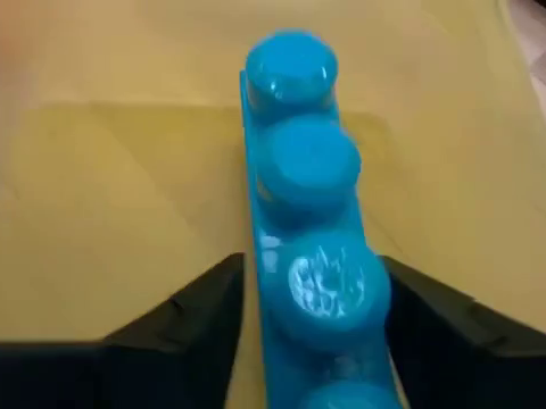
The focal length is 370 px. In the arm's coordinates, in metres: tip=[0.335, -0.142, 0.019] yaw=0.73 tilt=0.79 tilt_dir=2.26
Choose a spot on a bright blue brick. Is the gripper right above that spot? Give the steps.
Bright blue brick: at (303, 205)
Where the gripper would land: (312, 269)
Gap right in the picture ≈ -0.006 m
Gap up in the picture ≈ 0.007 m
Picture right, in the arm's axes = (cos(yaw), sin(yaw)) = (cos(0.73), sin(0.73)) = (0.745, 0.667)
Picture up, in the arm's axes = (-sin(yaw), cos(yaw)) = (-0.667, 0.745)
Move = gap right × picture right + gap up × picture up = -0.006 × (0.745, 0.667) + 0.007 × (-0.667, 0.745) = (-0.009, 0.001) m
Goal = tip + move = (0.335, -0.142) + (-0.009, 0.001) = (0.326, -0.141) m
Distance to move = √((-0.009)² + 0.001²) = 0.009 m
Lined up (within 0.02 m)? 0.009 < 0.02, so yes
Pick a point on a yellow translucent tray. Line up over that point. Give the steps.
Yellow translucent tray: at (82, 194)
Where the gripper would land: (312, 269)
Gap right in the picture ≈ -0.088 m
Gap up in the picture ≈ 0.038 m
Picture right, in the arm's axes = (cos(yaw), sin(yaw)) = (cos(0.73), sin(0.73)) = (0.745, 0.667)
Picture up, in the arm's axes = (-sin(yaw), cos(yaw)) = (-0.667, 0.745)
Move = gap right × picture right + gap up × picture up = -0.088 × (0.745, 0.667) + 0.038 × (-0.667, 0.745) = (-0.091, -0.030) m
Goal = tip + move = (0.335, -0.142) + (-0.091, -0.030) = (0.244, -0.172) m
Distance to move = √((-0.091)² + (-0.030)²) = 0.096 m
Lined up before the move (within 0.02 m)? 0.096 ≥ 0.02, so no
